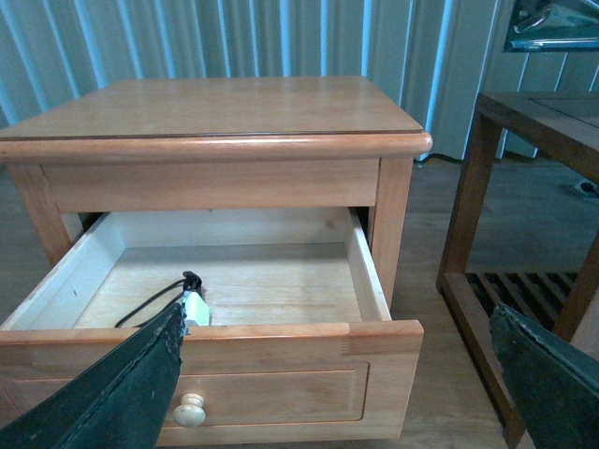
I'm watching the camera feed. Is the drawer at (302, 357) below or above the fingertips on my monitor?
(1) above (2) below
(2)
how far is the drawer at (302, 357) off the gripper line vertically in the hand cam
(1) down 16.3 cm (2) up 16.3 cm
(1)
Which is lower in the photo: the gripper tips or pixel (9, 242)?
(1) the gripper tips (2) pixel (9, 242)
(1)
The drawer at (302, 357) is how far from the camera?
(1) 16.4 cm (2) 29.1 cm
(2)
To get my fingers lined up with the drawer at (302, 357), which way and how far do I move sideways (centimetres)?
Left 0.6 cm.
